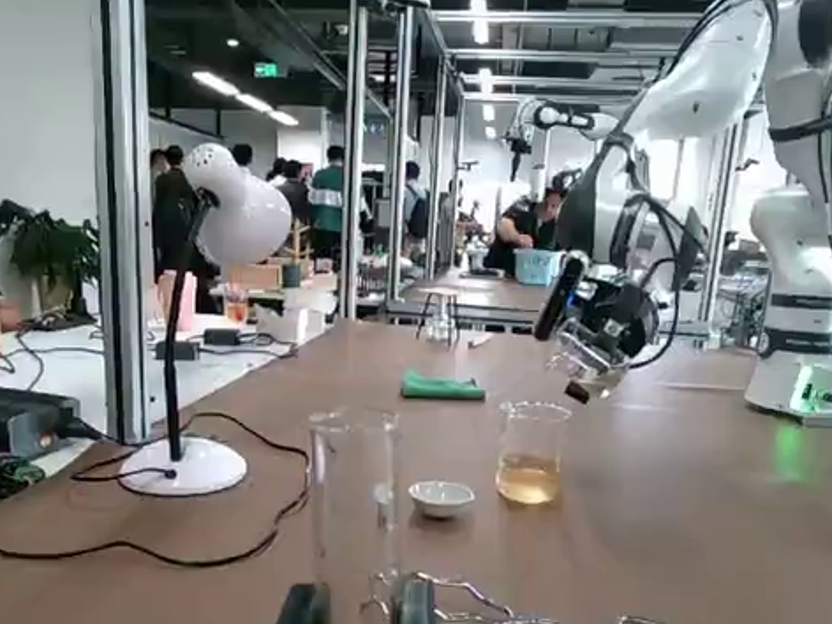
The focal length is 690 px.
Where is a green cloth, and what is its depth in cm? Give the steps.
Pixel: (415, 388)
Edges: (402, 383), (481, 388)
Size in pixels = sqrt((481 - 402)**2 + (388 - 383)**2) = 79 px
Real size ~ 14.2 cm
Distance from the camera = focal length * real size / size in pixels = 690 * 14.2 / 79 = 124.0 cm
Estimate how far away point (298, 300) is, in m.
1.87
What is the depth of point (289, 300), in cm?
187.4
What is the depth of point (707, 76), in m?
0.81
